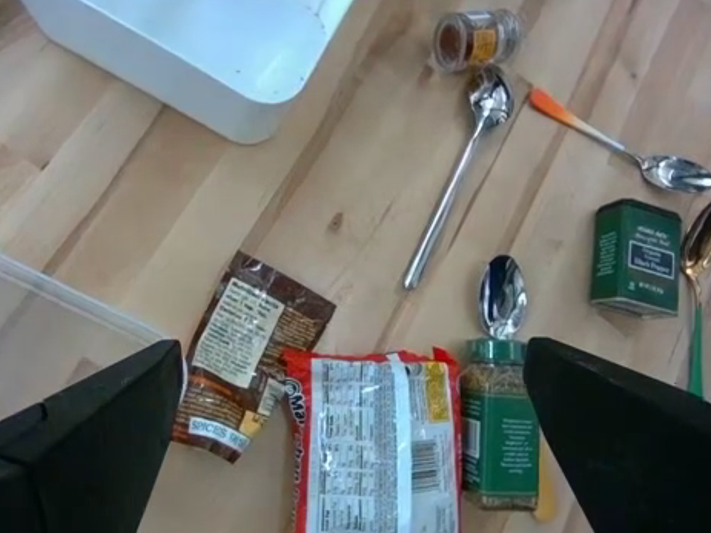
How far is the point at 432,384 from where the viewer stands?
326 millimetres

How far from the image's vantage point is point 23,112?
0.991ft

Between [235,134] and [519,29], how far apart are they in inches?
9.32

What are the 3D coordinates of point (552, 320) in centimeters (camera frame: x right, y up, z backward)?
(15.1, -4.2, -39.9)

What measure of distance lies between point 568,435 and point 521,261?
12.52 inches

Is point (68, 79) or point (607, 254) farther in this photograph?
point (607, 254)

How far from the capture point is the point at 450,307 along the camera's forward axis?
0.373 m

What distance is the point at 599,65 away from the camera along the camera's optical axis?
45.7 cm

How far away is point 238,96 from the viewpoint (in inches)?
10.58

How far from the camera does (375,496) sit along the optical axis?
0.970 ft

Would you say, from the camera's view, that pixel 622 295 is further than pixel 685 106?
No

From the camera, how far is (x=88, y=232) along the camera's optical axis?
0.995 ft

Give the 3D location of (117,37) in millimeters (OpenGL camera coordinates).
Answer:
(-133, 128, -267)

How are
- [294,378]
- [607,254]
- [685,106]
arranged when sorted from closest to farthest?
[294,378], [607,254], [685,106]

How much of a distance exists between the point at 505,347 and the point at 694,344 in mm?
206

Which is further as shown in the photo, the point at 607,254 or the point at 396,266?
the point at 607,254

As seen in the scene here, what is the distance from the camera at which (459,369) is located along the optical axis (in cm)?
36.4

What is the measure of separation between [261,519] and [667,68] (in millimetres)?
514

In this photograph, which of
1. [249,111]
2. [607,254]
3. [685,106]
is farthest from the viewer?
[685,106]

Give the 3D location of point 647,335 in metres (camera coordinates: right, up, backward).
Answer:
(0.235, -0.056, -0.424)

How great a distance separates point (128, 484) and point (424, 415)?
0.260 m

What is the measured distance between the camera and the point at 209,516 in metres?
0.299

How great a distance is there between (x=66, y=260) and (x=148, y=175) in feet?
0.247
